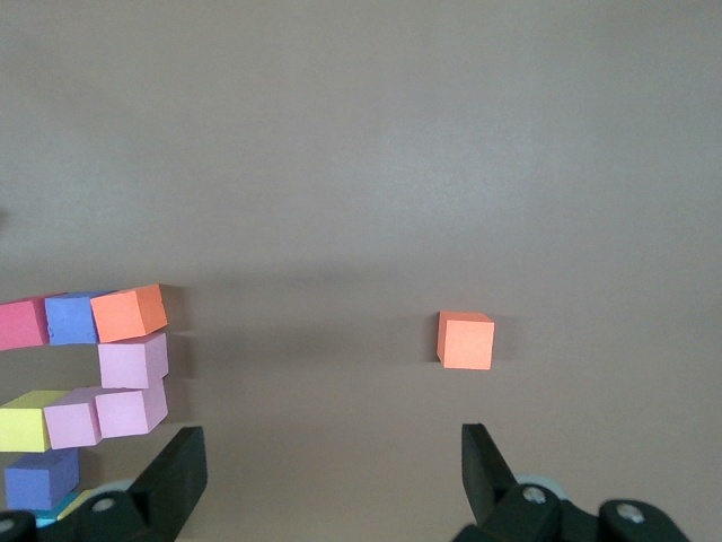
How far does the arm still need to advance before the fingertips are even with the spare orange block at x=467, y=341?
About 0.374 m
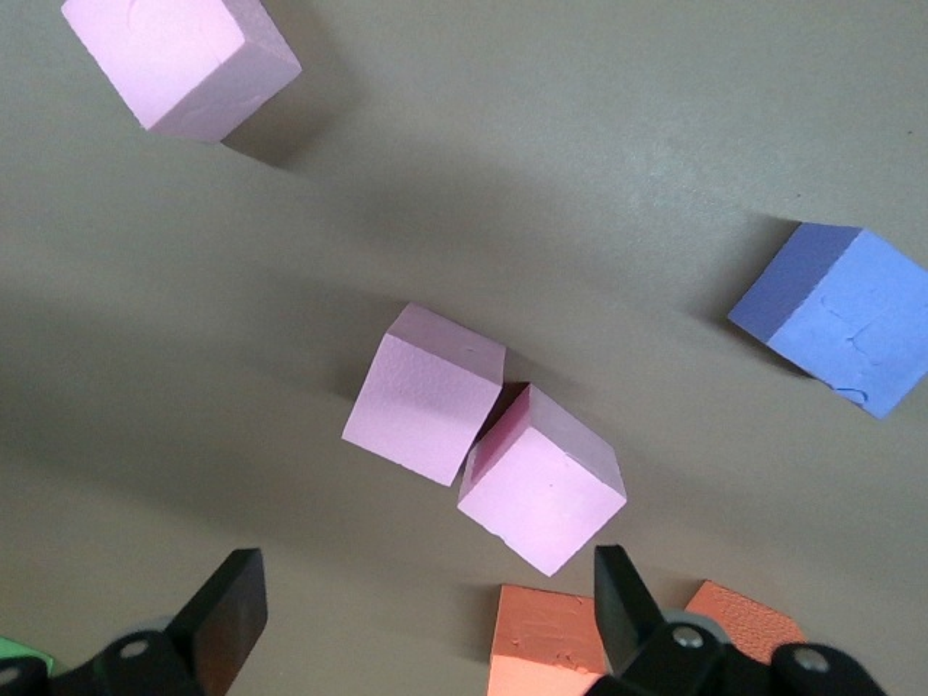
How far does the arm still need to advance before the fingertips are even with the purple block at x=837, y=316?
About 0.075 m
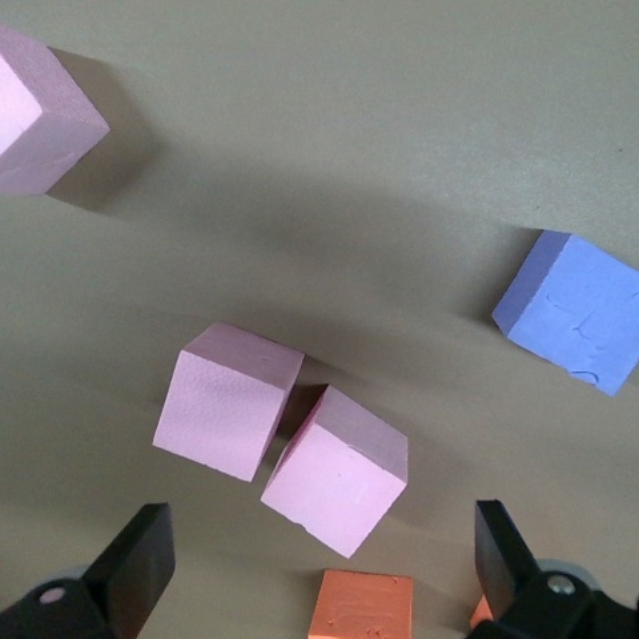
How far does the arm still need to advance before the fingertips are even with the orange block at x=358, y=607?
About 0.150 m
